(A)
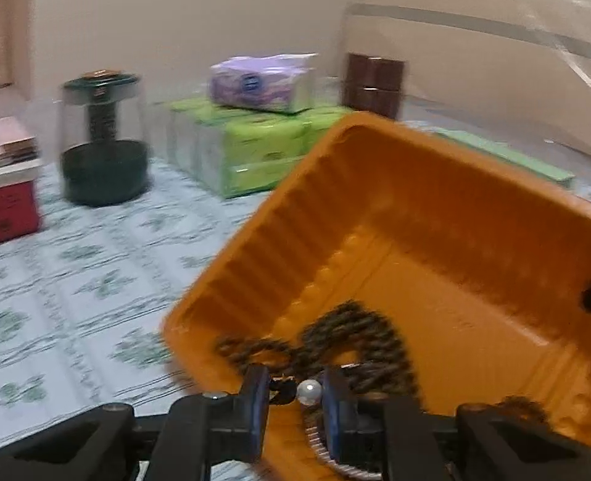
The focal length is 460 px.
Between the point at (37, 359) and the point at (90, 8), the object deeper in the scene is the point at (90, 8).
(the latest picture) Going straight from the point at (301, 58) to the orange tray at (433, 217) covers 0.421 metres.
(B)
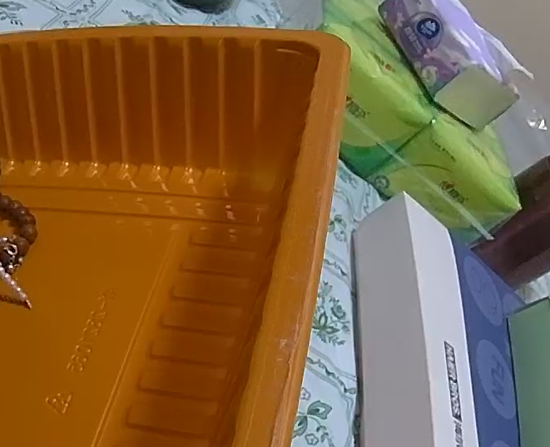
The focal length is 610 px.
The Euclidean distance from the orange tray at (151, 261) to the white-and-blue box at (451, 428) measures 0.212 metres.
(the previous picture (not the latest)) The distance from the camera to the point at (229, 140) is 0.542 metres.
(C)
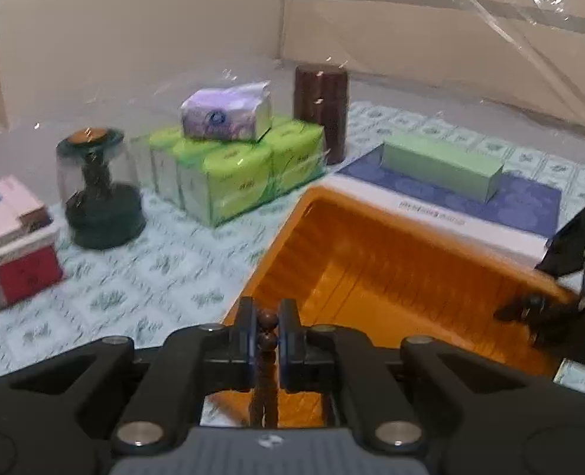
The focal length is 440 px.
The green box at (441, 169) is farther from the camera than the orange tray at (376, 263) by 0.222 metres.
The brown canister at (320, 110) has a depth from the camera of 0.803 metres.
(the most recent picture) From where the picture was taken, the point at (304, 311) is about 0.424 metres away.
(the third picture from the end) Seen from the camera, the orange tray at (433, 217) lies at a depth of 0.302 metres.
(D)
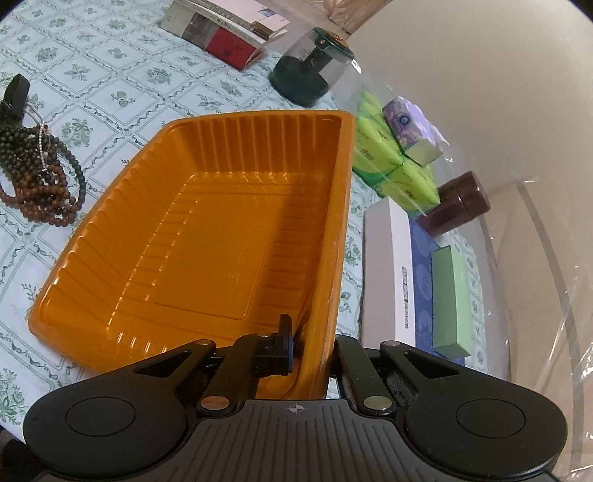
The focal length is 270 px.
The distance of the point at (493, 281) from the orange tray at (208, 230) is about 1.262 metres.
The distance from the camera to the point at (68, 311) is 0.138 metres.
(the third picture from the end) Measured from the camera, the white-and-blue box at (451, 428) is 0.344 metres away.
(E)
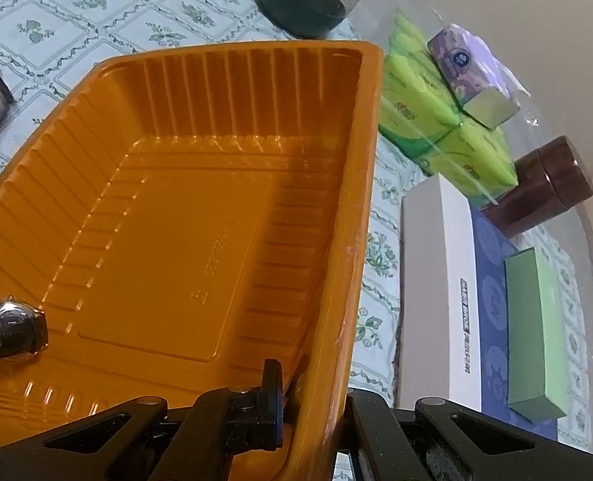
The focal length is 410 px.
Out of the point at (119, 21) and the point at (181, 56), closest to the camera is the point at (181, 56).
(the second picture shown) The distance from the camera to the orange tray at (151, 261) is 0.240 metres.
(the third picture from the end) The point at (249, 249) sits 0.583 metres from the camera.
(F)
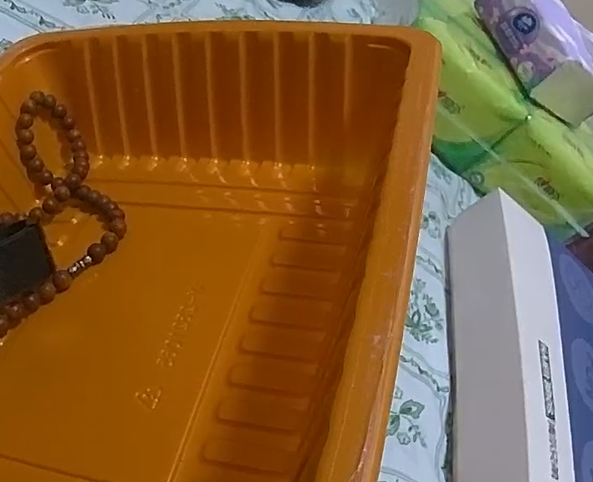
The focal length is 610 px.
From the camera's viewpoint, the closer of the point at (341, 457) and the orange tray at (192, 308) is the point at (341, 457).
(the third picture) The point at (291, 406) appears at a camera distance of 0.363 metres.
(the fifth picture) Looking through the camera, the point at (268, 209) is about 0.236 metres away.
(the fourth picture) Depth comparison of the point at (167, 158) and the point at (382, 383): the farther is the point at (167, 158).
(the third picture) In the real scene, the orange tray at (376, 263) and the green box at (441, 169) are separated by 0.294 metres, point to point.
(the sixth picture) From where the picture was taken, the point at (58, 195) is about 0.272 metres away.
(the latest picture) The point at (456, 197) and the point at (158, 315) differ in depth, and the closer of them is the point at (158, 315).
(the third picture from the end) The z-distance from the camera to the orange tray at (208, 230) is 0.214 metres.
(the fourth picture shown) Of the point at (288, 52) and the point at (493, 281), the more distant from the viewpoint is the point at (493, 281).
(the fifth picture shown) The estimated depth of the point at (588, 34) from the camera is 0.993 metres.
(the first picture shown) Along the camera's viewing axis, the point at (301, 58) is 0.633 metres out.
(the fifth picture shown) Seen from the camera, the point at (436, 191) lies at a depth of 0.430 metres.
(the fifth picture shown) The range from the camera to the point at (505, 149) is 0.555 metres.
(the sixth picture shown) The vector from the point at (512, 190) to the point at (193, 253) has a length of 0.386 metres.
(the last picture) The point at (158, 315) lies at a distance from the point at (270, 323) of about 0.042 metres.
